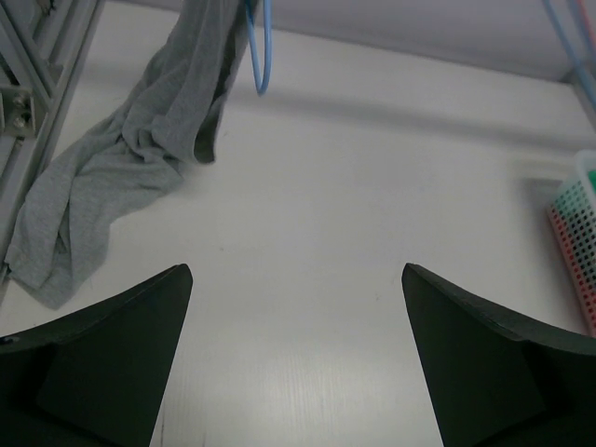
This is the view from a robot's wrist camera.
[request] Estimate how far the cloth at (127, 162) sits to the left or right of the gripper tips.
[A] right 21 cm [B] left 21 cm
[reply] [B] left 21 cm
[request] How far ahead of your fingertips is the cloth at (127, 162), counting only the way the gripper faces?
[A] 7 cm [B] 26 cm [C] 4 cm [D] 13 cm
[reply] [B] 26 cm
